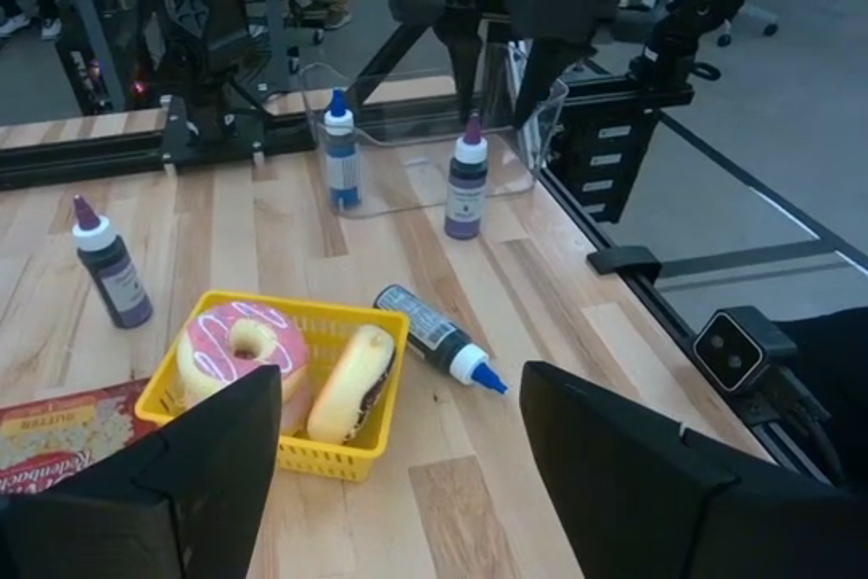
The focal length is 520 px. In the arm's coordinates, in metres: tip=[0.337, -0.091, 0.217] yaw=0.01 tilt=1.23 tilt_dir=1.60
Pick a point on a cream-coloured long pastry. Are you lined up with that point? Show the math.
Cream-coloured long pastry: pixel (349, 383)
Spot straight below the gripper: below the picture
Error right in the picture ≈ -0.025 m
Error up in the picture ≈ 0.126 m
Picture right, in the arm's axes = (cos(yaw), sin(yaw)) = (cos(0.01), sin(0.01)) = (1.000, 0.010)
Picture up, in the arm's axes = (-sin(yaw), cos(yaw)) = (-0.010, 1.000)
Move = error right × picture right + error up × picture up = -0.025 × (1.000, 0.010) + 0.126 × (-0.010, 1.000) = (-0.026, 0.126) m
Target = tip + move = (0.337, -0.091) + (-0.026, 0.126) = (0.311, 0.035) m
Length of the move = √((-0.026)² + 0.126²) = 0.129 m
Lined up (within 0.02 m)? 0.129 ≥ 0.02, so no
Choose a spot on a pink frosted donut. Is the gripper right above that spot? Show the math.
Pink frosted donut: pixel (245, 354)
Spot straight below the gripper: below the picture
Error right in the picture ≈ -0.096 m
Error up in the picture ≈ 0.169 m
Picture right, in the arm's axes = (cos(yaw), sin(yaw)) = (cos(0.01), sin(0.01)) = (1.000, 0.010)
Picture up, in the arm's axes = (-sin(yaw), cos(yaw)) = (-0.010, 1.000)
Move = error right × picture right + error up × picture up = -0.096 × (1.000, 0.010) + 0.169 × (-0.010, 1.000) = (-0.098, 0.168) m
Target = tip + move = (0.337, -0.091) + (-0.098, 0.168) = (0.239, 0.077) m
Length of the move = √((-0.098)² + 0.168²) = 0.194 m
Lined up (within 0.02 m)? 0.194 ≥ 0.02, so no
